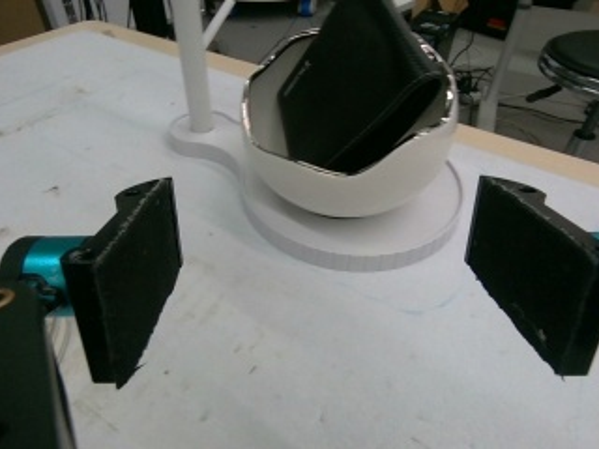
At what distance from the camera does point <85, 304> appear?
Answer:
7.3 cm
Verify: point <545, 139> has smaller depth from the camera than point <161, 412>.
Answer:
no
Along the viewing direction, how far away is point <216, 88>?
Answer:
44.6 cm
